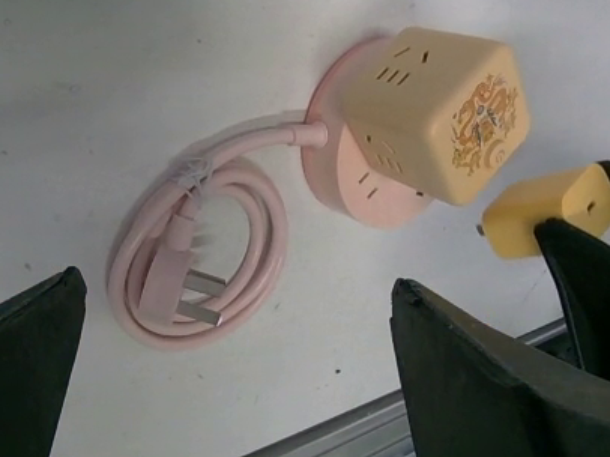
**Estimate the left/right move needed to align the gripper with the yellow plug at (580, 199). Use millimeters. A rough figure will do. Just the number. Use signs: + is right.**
143

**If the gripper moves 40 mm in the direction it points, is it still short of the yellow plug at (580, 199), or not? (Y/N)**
Y

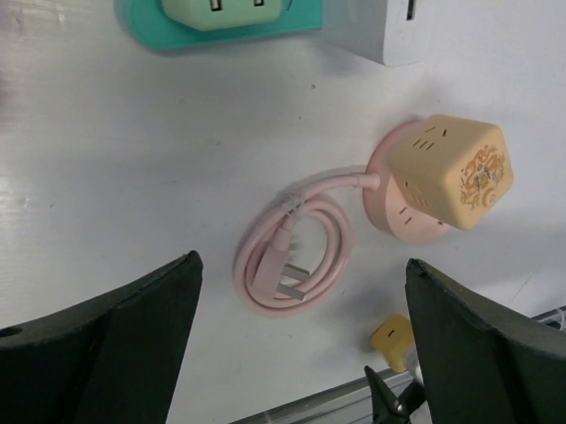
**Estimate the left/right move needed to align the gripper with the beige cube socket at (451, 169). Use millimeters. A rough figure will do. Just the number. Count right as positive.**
87

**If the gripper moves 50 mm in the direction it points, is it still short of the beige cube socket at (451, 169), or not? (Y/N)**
Y

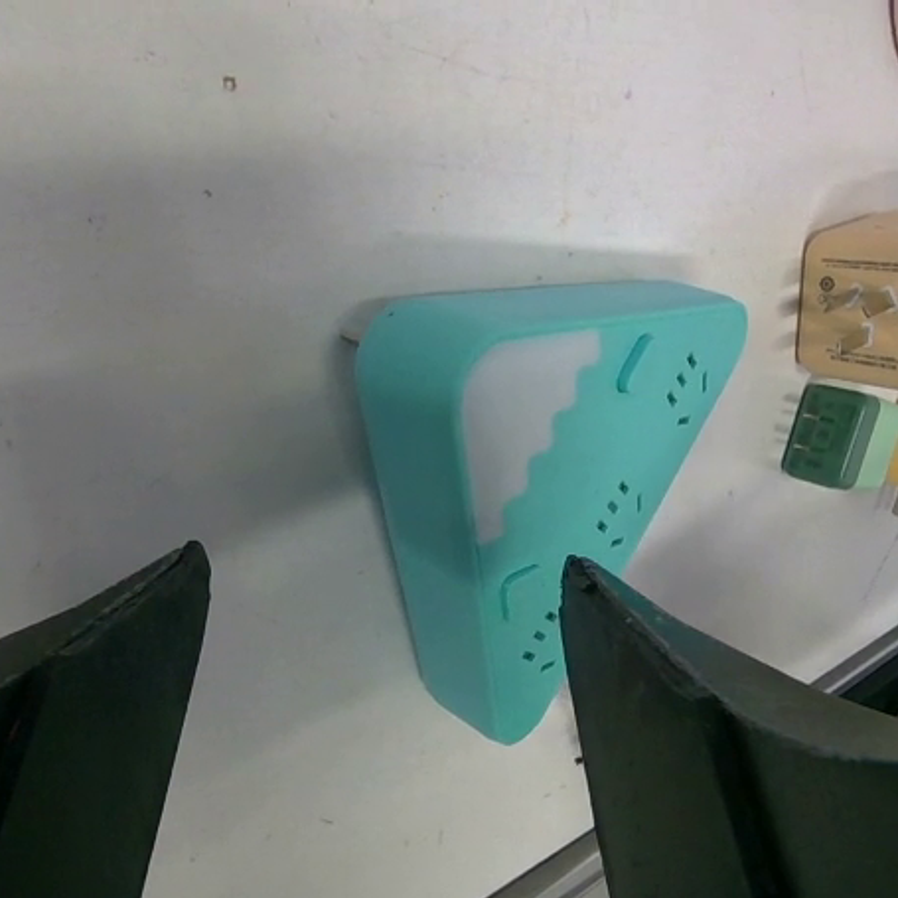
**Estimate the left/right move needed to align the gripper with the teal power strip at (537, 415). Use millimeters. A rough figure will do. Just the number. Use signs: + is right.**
34

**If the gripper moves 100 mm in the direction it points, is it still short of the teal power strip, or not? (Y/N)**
N

